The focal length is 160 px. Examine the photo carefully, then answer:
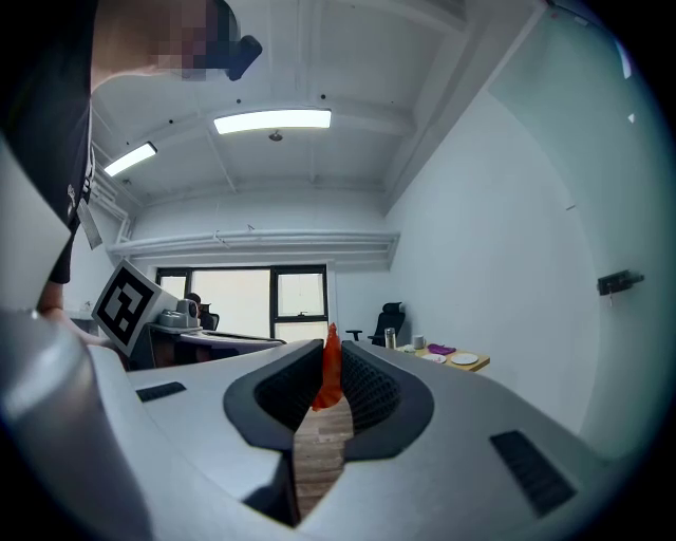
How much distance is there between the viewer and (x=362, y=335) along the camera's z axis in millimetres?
2321

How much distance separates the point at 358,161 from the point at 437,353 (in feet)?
9.20

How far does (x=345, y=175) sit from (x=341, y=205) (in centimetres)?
60.1

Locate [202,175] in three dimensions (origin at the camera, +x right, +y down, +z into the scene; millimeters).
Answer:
(-2384, -1616, 2159)

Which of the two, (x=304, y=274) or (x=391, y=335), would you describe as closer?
(x=391, y=335)

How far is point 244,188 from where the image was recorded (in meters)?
2.50

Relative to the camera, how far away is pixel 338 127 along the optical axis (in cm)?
181.6

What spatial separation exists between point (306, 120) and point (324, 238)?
142.6 cm

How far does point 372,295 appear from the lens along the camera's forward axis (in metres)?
2.50

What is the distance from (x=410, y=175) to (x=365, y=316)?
223.9 centimetres

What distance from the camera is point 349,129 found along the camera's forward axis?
1854 millimetres

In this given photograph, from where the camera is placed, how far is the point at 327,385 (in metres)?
0.10

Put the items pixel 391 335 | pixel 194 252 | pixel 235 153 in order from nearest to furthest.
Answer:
pixel 391 335, pixel 235 153, pixel 194 252

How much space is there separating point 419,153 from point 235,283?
11.590 feet

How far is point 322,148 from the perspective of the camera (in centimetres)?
213.2

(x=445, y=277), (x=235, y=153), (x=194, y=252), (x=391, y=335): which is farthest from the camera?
(x=194, y=252)

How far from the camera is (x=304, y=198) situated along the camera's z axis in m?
2.61

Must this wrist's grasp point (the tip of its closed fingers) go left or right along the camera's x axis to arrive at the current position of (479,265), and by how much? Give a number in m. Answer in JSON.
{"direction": "right", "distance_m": 1.149}

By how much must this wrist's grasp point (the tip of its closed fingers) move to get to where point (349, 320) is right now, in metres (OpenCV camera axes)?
(0.227, 0.791, 2.254)

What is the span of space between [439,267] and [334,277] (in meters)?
1.49

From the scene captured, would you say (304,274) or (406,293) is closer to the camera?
(406,293)

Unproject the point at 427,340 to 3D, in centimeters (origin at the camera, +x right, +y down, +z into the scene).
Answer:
(109.1, 88.8, 162.9)

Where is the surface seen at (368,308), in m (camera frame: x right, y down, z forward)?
(0.526, 0.669, 2.439)

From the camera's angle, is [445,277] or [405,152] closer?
[445,277]

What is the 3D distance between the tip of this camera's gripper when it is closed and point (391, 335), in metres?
1.04

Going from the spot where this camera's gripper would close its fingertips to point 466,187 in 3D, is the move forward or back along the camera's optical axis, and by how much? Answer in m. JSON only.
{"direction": "forward", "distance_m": 0.938}

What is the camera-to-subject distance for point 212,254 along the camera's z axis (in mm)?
2309
